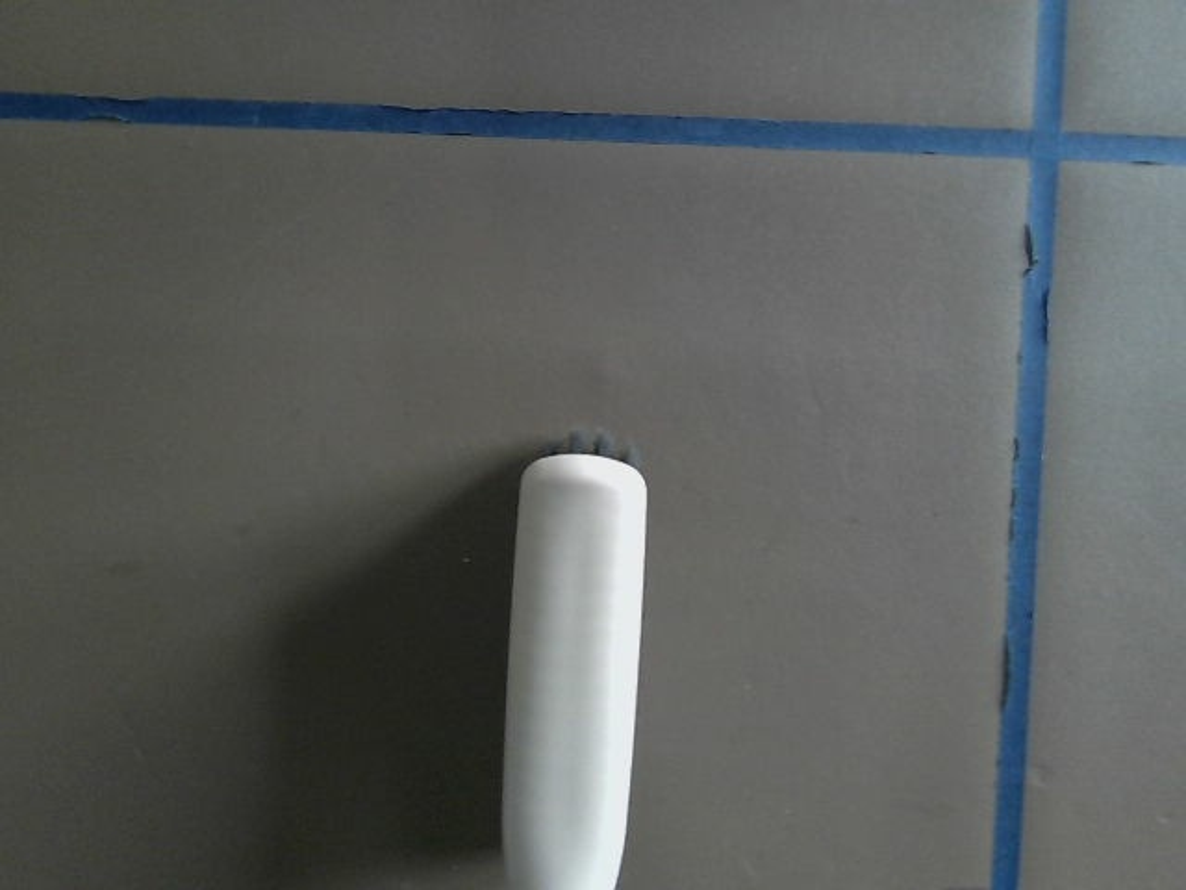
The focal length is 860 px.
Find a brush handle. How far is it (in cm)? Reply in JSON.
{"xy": [582, 501], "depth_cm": 26.4}
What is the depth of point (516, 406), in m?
0.32
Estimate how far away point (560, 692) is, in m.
0.27
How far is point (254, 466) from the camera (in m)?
0.32
